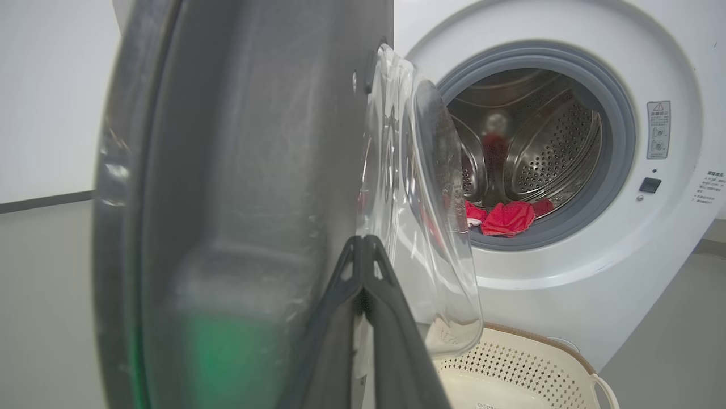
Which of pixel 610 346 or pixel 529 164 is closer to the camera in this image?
pixel 610 346

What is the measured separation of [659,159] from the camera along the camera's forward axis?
358 mm

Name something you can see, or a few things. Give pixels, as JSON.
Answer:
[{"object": "pale wall", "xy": [45, 97]}]

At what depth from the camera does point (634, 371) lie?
56.5cm

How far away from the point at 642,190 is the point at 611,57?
19.4 centimetres

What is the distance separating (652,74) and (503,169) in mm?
419

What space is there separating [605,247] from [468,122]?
0.420 meters

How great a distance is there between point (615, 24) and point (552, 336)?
0.516 metres

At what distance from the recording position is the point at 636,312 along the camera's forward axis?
0.438 metres

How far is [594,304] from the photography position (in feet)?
1.505

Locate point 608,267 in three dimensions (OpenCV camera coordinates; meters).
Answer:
(0.391, 0.111, 0.426)

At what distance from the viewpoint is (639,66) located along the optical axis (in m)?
0.322

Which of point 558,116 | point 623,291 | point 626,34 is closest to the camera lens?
point 626,34

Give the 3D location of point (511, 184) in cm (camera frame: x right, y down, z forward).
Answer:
(39.7, -3.5, 73.1)

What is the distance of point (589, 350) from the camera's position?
50.0 cm

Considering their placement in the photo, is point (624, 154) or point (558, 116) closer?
point (624, 154)

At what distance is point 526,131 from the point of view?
665mm

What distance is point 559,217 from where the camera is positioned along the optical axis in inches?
17.92
